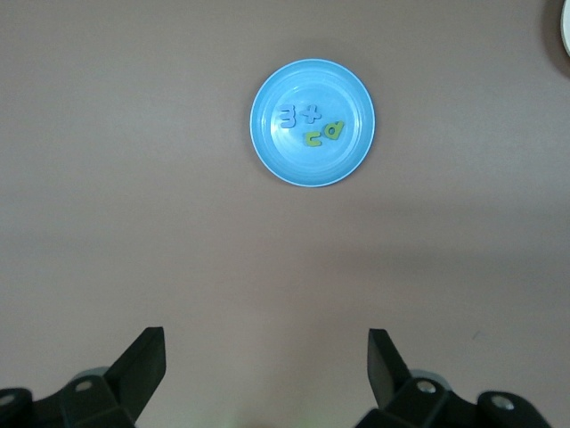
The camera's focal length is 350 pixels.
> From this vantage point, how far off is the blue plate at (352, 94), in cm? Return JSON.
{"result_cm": 55.3}
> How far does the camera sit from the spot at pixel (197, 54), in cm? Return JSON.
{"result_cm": 56.2}
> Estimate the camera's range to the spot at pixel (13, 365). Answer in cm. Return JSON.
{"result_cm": 66.9}
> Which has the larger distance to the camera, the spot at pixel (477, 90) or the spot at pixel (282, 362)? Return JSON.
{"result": "spot at pixel (282, 362)"}
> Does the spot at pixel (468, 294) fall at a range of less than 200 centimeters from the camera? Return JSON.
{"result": true}
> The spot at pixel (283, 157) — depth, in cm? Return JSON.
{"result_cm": 57.9}
